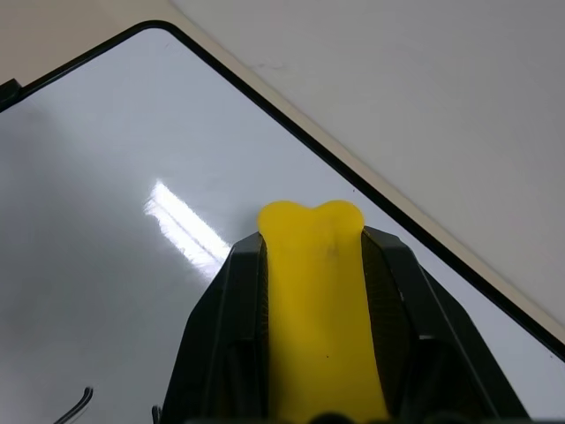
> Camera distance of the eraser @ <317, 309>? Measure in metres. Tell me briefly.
Along the camera's viewing axis, the eraser @ <317, 309> is 0.089 metres out.
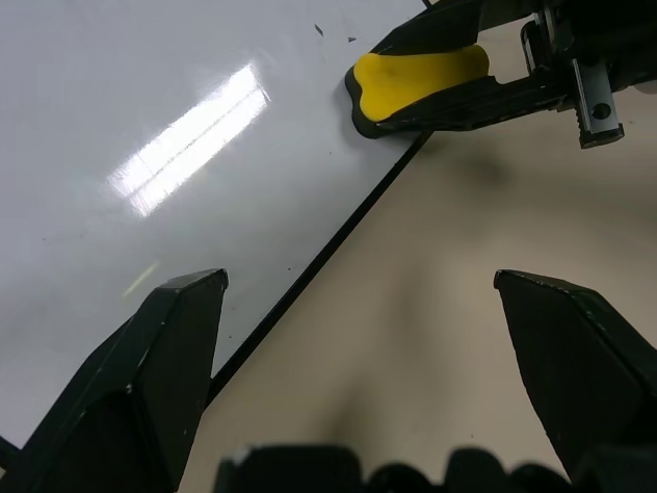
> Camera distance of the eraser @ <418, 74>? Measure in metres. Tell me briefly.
Along the camera's viewing axis, the eraser @ <418, 74> is 0.179 metres out.
